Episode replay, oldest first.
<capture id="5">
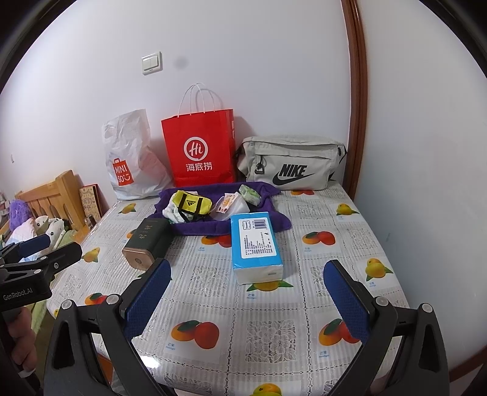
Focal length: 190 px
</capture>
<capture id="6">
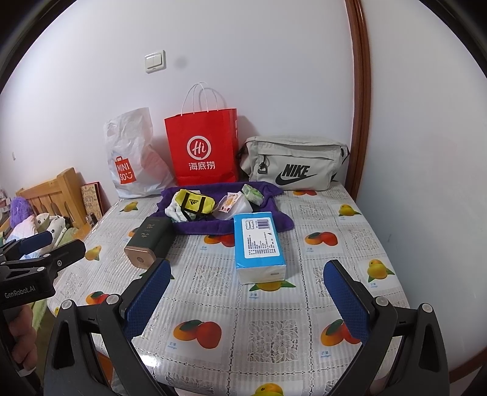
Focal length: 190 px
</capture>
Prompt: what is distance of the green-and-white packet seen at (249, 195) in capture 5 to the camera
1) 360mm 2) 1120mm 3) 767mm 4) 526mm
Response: 4) 526mm

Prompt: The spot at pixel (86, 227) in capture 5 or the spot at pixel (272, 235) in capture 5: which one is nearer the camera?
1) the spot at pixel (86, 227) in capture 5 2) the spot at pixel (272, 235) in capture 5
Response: 2) the spot at pixel (272, 235) in capture 5

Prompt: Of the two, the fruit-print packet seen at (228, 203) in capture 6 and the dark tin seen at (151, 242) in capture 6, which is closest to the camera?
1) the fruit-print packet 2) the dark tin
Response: 2) the dark tin

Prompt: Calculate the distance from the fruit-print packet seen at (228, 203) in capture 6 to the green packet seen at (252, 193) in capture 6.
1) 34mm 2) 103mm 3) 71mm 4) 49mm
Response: 3) 71mm

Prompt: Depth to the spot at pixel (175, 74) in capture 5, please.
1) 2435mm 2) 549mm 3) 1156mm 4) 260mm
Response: 2) 549mm

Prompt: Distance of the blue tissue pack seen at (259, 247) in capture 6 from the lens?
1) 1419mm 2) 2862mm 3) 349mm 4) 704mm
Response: 3) 349mm

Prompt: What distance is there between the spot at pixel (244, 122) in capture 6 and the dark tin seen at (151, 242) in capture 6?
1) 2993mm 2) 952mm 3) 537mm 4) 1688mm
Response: 3) 537mm

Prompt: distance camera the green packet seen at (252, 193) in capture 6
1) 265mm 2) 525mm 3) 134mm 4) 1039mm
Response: 2) 525mm

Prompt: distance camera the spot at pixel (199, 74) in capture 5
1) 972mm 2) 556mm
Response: 2) 556mm

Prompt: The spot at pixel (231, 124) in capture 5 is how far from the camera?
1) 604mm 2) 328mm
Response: 1) 604mm

